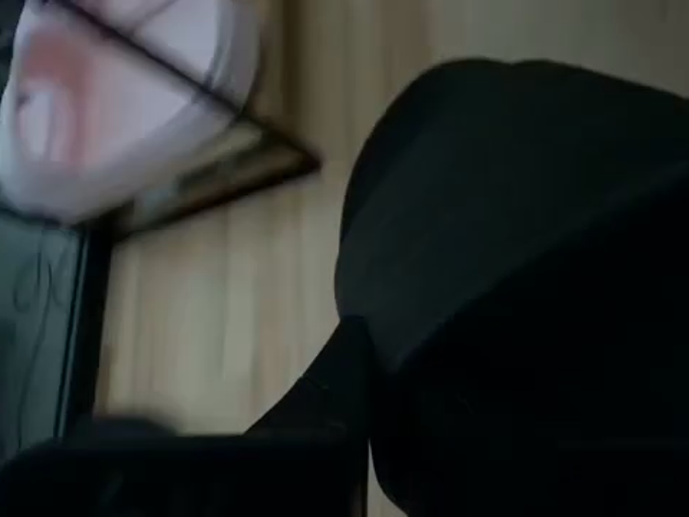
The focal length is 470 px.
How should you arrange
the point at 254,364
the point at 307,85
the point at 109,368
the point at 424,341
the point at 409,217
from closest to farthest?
the point at 424,341
the point at 409,217
the point at 254,364
the point at 307,85
the point at 109,368

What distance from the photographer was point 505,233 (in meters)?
0.084

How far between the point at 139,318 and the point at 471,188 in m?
0.292

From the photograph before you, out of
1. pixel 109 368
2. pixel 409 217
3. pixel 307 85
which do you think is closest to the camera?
pixel 409 217

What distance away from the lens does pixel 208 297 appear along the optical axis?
295 millimetres

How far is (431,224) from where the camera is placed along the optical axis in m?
0.102

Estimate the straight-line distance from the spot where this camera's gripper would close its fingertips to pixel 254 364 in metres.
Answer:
0.167

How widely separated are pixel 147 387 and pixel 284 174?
0.558 feet

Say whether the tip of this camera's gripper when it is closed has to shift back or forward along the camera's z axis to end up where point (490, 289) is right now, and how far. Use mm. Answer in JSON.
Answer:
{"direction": "back", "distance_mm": 32}

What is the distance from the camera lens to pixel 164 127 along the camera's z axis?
0.239m

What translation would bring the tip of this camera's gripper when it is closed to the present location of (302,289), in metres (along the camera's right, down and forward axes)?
(-0.030, -0.003, 0.147)

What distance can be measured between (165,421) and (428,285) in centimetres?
25.6

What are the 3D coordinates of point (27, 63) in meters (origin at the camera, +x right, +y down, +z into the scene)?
(-0.184, -0.113, 0.263)

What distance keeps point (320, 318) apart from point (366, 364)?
16.5 centimetres

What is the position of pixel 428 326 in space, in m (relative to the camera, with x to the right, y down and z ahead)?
(0.014, 0.012, 0.080)

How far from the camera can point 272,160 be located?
0.839 feet

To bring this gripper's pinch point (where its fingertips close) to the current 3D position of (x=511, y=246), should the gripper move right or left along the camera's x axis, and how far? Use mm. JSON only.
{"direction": "right", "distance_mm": 22}

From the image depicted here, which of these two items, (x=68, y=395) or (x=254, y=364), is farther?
(x=68, y=395)

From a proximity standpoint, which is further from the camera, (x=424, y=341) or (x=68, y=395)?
(x=68, y=395)

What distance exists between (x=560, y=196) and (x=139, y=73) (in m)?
0.258

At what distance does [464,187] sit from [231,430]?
0.694 feet

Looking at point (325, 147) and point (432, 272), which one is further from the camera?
point (325, 147)

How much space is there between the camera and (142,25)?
28.3 centimetres

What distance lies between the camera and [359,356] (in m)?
0.083

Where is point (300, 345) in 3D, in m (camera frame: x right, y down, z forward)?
(-0.023, 0.046, 0.247)

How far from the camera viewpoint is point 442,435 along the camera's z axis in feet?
0.200

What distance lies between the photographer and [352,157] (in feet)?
0.855
